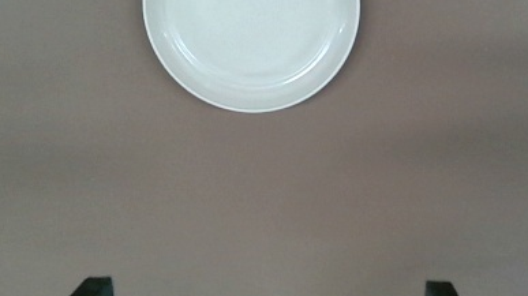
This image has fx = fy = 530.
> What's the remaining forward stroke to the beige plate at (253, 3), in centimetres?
35.5 cm.
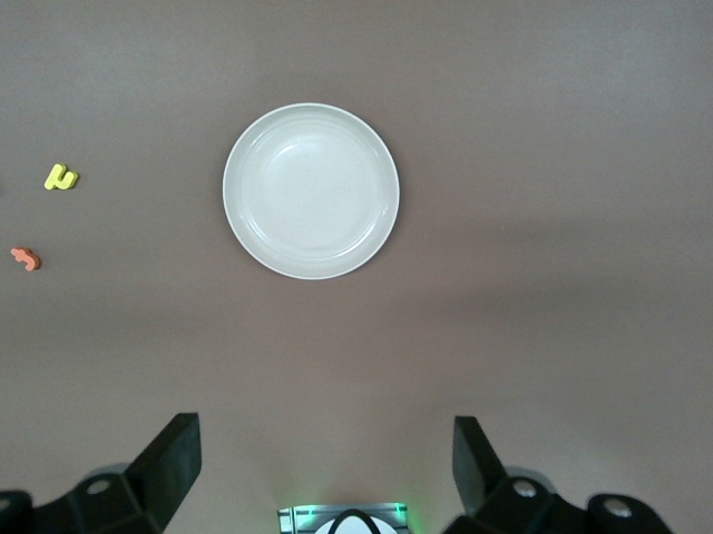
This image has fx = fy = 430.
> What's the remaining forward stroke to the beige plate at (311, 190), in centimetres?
35.7 cm.
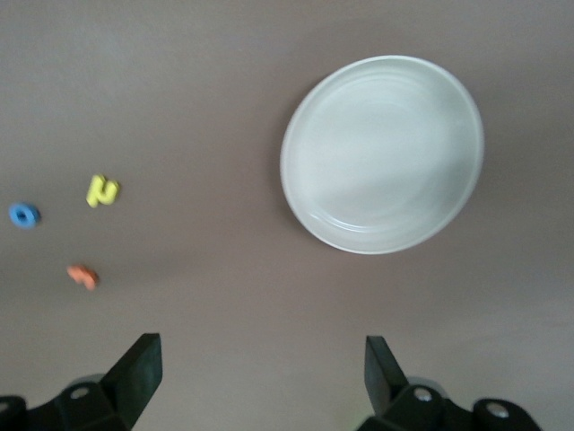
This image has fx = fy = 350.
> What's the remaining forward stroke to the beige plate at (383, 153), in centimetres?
20.7 cm.
